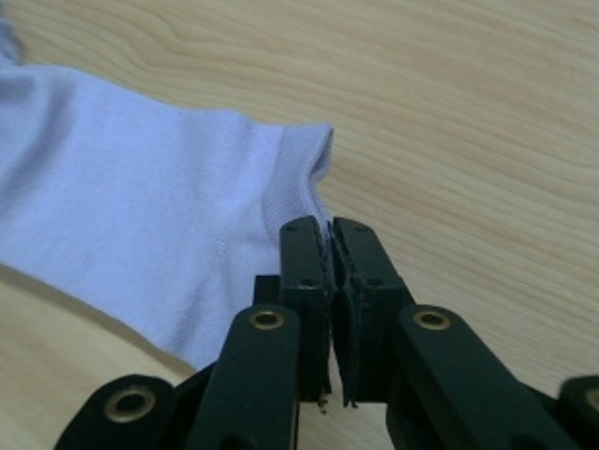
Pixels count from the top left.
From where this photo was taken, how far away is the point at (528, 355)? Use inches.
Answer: approximately 5.7 inches
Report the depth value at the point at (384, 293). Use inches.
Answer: approximately 3.0 inches
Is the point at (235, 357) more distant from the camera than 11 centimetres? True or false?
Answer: false
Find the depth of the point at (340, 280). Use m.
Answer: approximately 0.091 metres
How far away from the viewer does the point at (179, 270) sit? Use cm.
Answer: approximately 14.4 centimetres
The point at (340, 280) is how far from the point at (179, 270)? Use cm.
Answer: approximately 7.3 centimetres
